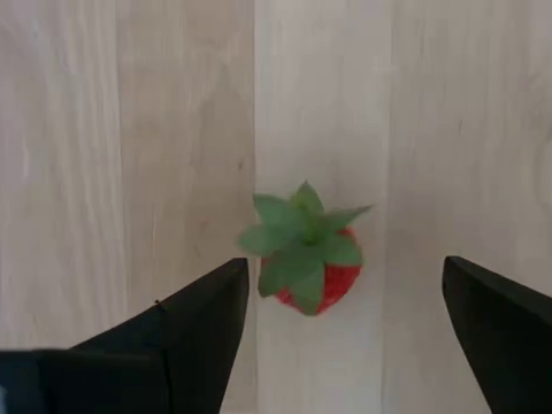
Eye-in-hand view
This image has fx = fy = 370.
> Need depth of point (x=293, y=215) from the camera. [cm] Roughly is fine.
12
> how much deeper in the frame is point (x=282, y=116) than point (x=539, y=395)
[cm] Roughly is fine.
7
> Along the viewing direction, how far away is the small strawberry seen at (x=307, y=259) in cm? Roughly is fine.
11
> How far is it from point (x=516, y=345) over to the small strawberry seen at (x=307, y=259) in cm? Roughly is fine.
6
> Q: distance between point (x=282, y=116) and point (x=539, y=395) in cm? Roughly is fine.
10
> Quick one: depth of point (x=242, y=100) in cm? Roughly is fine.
13
